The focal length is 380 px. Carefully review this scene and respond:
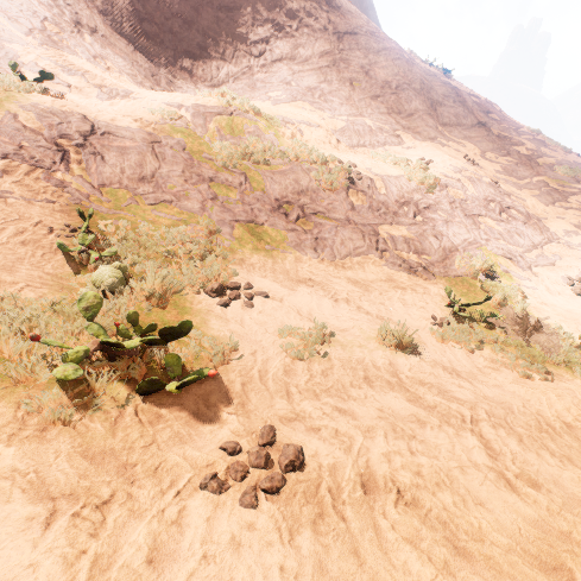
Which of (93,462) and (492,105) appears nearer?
(93,462)

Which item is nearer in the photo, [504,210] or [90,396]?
[90,396]

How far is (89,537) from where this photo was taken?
2.08 meters

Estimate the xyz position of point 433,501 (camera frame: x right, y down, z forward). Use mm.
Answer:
(1040, 1529, 2711)

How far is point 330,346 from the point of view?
4.52m

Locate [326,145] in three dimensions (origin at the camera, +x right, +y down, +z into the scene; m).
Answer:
(1.01, -3.97, 10.30)

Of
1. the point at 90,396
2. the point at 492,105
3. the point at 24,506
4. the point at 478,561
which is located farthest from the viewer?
the point at 492,105

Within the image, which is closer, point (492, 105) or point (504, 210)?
point (504, 210)

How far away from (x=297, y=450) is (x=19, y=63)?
9816 millimetres

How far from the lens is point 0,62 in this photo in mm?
8141

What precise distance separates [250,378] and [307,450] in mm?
983

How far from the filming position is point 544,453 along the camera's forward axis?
3.47m

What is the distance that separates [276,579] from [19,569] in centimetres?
123

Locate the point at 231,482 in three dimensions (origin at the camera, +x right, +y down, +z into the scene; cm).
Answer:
(-38, 126, 256)

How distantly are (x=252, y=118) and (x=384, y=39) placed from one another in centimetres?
1020

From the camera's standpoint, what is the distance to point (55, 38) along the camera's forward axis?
9658 millimetres

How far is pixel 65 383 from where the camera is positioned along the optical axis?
3.09m

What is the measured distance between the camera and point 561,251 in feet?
31.3

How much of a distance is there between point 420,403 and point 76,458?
3.00 m

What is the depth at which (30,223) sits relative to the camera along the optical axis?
516cm

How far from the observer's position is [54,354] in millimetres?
3250

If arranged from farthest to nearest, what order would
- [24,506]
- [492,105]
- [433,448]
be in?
[492,105] > [433,448] > [24,506]

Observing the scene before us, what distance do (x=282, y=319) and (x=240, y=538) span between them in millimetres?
2897
